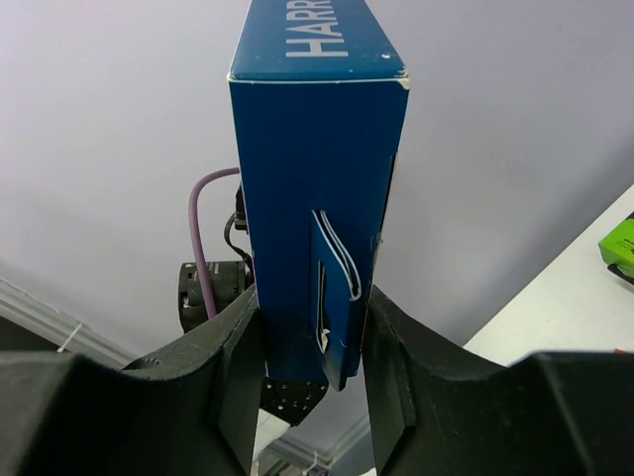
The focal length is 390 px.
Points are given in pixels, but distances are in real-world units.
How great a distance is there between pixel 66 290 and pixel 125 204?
0.579 ft

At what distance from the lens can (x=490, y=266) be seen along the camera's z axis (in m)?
0.679

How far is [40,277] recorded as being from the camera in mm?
597

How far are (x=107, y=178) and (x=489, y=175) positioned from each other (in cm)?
58.0

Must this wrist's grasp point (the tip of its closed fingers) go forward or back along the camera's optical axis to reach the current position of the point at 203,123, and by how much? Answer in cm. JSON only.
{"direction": "forward", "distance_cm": 39.2}

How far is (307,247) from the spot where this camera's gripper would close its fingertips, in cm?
5.6

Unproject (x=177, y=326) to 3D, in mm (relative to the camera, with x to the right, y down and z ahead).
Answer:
(-229, 150, 649)

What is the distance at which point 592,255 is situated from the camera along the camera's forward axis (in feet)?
1.913

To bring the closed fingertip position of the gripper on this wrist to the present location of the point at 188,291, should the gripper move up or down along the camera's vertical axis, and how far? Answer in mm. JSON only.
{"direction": "down", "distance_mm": 25}

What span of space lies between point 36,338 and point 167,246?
28.9 cm

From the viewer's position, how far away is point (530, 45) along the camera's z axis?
555 millimetres

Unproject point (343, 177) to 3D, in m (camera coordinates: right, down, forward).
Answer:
(0.006, -0.012, 0.082)

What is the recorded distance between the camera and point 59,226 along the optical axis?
57.2 centimetres

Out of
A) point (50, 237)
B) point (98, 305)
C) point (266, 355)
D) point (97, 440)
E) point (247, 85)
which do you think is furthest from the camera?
point (98, 305)

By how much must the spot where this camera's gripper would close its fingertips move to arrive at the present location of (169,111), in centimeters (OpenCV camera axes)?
(-19.6, -19.0, 38.2)

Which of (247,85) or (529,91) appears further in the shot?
(529,91)

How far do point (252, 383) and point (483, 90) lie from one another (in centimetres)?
60.8

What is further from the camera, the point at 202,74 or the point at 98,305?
the point at 98,305

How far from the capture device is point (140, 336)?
0.651 metres

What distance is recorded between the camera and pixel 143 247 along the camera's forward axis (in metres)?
0.596

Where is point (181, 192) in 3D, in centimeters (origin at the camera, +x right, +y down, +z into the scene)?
(-19.6, -6.4, 57.2)

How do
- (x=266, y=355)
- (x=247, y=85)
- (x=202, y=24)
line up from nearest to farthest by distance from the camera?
(x=247, y=85) → (x=266, y=355) → (x=202, y=24)

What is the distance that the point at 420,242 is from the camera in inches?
25.48

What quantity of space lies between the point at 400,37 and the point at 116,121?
407mm

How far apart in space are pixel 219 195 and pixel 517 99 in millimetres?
469

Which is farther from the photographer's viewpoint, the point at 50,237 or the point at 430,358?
the point at 50,237

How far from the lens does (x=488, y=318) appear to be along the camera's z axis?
71.9 cm
